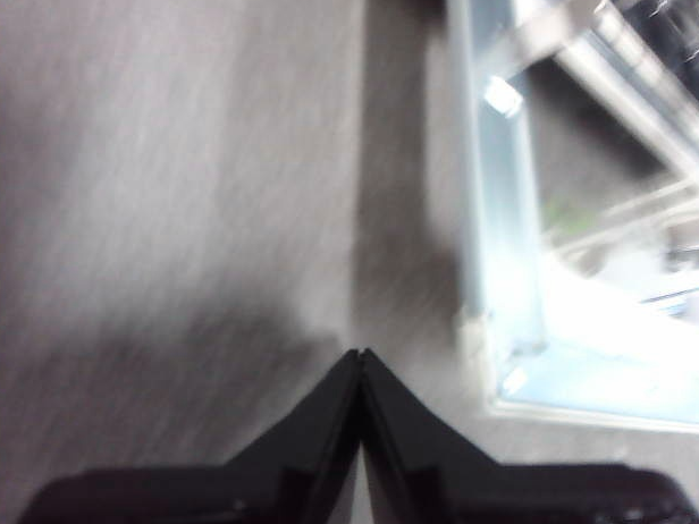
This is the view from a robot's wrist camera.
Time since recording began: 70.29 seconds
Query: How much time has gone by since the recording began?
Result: 70.29 seconds
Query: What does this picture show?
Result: It shows a blurry view past a dark gripper of a grey surface, with part of a pale, metallic-looking frame or bin on the right.
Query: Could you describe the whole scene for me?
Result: Dark gripper fingers reach in from the bottom over a mottled grey surface. On the right is a pale bluish frame or open container with a bright white area and some indistinct items inside. The whole picture is quite blurry.
Query: Which one is closer to the lens, the point at (215, 188) or the point at (64, 270), in this image?
Result: the point at (64, 270)
Query: What is the true 3D distance from the point at (64, 270) to the point seen at (170, 160) in millimetres?
Result: 40mm
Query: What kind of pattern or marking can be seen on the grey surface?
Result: Soft, darker shadowy bands
